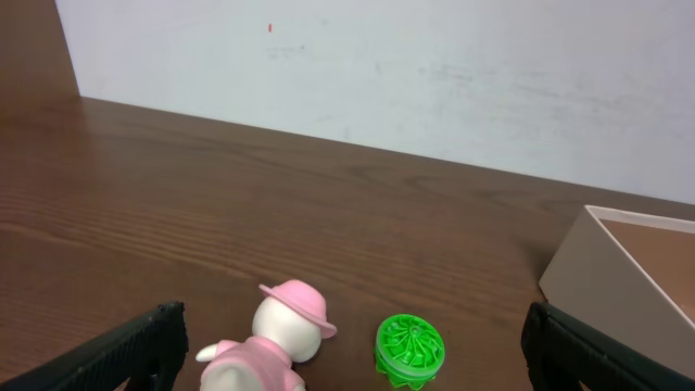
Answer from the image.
How far is point (141, 223) from point (589, 62)? Measure in mm. No need to be exact. About 616 millimetres, straight-line.
Where along the depth axis is point (450, 72), counting from the camera? Measure in mm. No need to be exact. About 528 millimetres.
Depth reading at point (148, 305)? Measure in mm. No need to be exact. About 283 millimetres.
Pick the farther one: point (589, 62) or point (141, 223). Point (589, 62).
Camera-wise, point (202, 284) or point (554, 40), which is closer? Point (202, 284), I think.
